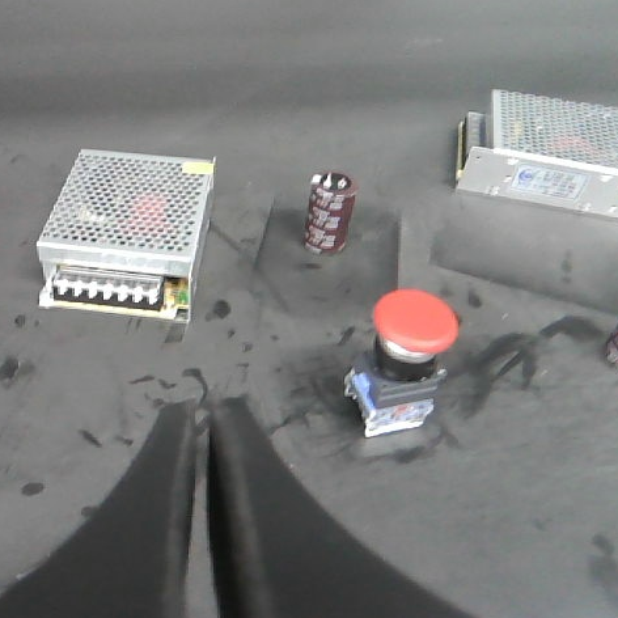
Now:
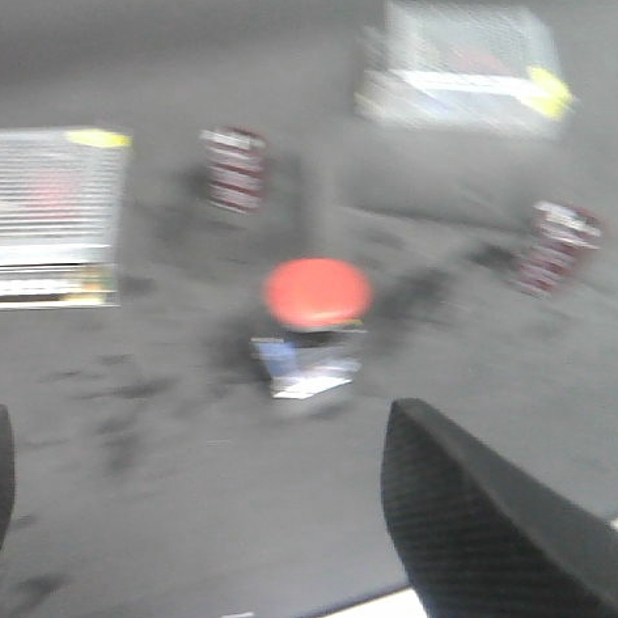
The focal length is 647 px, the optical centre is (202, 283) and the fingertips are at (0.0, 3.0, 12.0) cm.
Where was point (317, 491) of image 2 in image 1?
[387, 532]
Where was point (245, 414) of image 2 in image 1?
[315, 443]
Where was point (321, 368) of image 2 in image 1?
[401, 406]
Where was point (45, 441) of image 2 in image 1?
[111, 440]
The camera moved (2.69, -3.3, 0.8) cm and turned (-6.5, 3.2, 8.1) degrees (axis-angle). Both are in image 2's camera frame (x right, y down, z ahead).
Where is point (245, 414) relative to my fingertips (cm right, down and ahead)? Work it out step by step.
Match in image 1: (315, 443)
Lens distortion: small
Corrected for the turn = (315, 443) rotated by (6.5, -3.2, -8.1) degrees = (292, 352)
Disparity in y = 352 − 414 = -62 px
Pixels from centre = 352 − 283 = 69 px
Depth = (focal length × move down − pixels from centre × move ahead) ÷ disparity = (647 × (-3.3) − 69 × 0.8) ÷ (-62) = (-2135.1 − 55.2) ÷ (-62) = -2190.3 ÷ (-62) = 35.3 cm
Right of the camera = (x − centre x) × depth ÷ focal length = (245 − 202) × 35.3 ÷ 647 = 2.3 cm
Down from the camera = (y − centre y) × depth ÷ focal length = (414 − 283) × 35.3 ÷ 647 = 7.1 cm
From the fingertips = (right, down, depth) − fingertips = (2.3, 7.1, 35.3) − (0.0, 3.0, 12.0) = (2.3, 4.1, 23.3) cm
Between the fingers? no
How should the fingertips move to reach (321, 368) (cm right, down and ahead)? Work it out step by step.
Match in image 1: (401, 406)
Lens distortion: small
Corrected for the turn = (401, 406) rotated by (6.5, -3.2, -8.1) degrees = (370, 304)
Disparity in y = 304 − 368 = -64 px
Pixels from centre = 304 − 283 = 21 px
Depth = (focal length × move down − pixels from centre × move ahead) ÷ disparity = (647 × (-3.3) − 21 × 0.8) ÷ (-64) = (-2135.1 − 16.8) ÷ (-64) = -2151.9 ÷ (-64) = 33.6 cm
Right of the camera = (x − centre x) × depth ÷ focal length = (321 − 202) × 33.6 ÷ 647 = 6.2 cm
Down from the camera = (y − centre y) × depth ÷ focal length = (368 − 283) × 33.6 ÷ 647 = 4.4 cm
From the fingertips = (right, down, depth) − fingertips = (6.2, 4.4, 33.6) − (0.0, 3.0, 12.0) = (6.2, 1.4, 21.6) cm
Between the fingers? no
